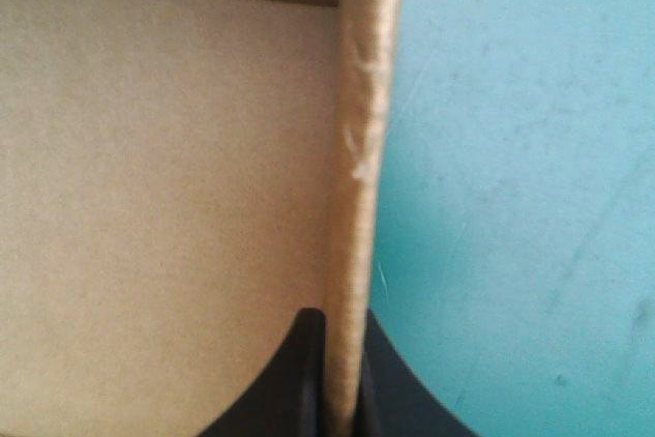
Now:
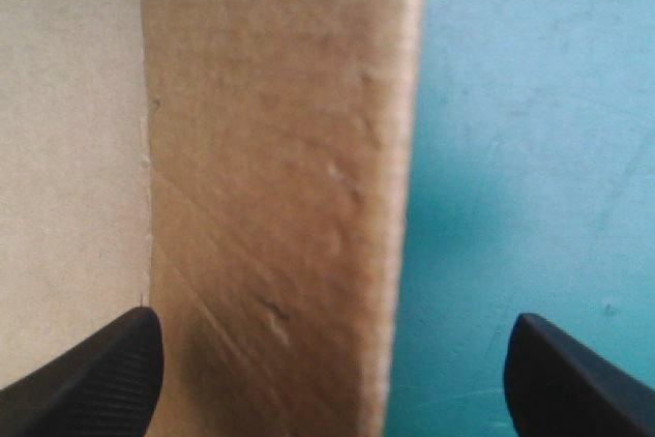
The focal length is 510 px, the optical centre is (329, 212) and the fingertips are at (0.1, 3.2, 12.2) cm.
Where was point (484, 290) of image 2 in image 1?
[452, 355]
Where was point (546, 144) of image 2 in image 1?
[508, 228]
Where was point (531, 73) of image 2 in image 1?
[496, 167]
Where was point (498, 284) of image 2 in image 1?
[464, 350]
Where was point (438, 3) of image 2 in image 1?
[421, 104]
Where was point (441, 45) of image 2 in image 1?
[423, 138]
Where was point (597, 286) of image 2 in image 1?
[550, 358]
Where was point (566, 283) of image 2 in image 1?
[523, 353]
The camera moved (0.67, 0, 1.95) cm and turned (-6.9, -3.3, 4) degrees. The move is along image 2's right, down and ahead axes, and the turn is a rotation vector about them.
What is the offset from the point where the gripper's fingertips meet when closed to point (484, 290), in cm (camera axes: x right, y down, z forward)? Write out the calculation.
Match in image 1: (452, 355)
Lens distortion: small
With the camera's turn undone = (452, 355) rotated by (6.9, 3.3, -4) degrees = (488, 283)
Disparity in y = 283 - 290 = -7 px, too small to triangulate
Depth ≈ 17.2 cm
Right of the camera = (x - centre x) · depth / focal length = (484 - 329) · 17.2 / 510 = 5.2 cm
Down from the camera = (y - centre y) · depth / focal length = (290 - 212) · 17.2 / 510 = 2.6 cm
From the fingertips = (right, down, depth) - fingertips = (5.2, 2.6, 17.2) - (0.1, 3.2, 12.2) = (5.1, -0.6, 5.0) cm
Between the fingers? no
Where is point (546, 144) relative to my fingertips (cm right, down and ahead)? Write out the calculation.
Match in image 1: (508, 228)
Lens distortion: small
With the camera's turn undone = (508, 228) rotated by (6.9, 3.3, -4) degrees = (541, 152)
Disparity in y = 152 - 144 = 8 px, too small to triangulate
Depth ≈ 15.9 cm
Right of the camera = (x - centre x) · depth / focal length = (546 - 329) · 15.9 / 510 = 6.8 cm
Down from the camera = (y - centre y) · depth / focal length = (144 - 212) · 15.9 / 510 = -2.1 cm
From the fingertips = (right, down, depth) - fingertips = (6.8, -2.1, 15.9) - (0.1, 3.2, 12.2) = (6.7, -5.3, 3.7) cm
Between the fingers? no
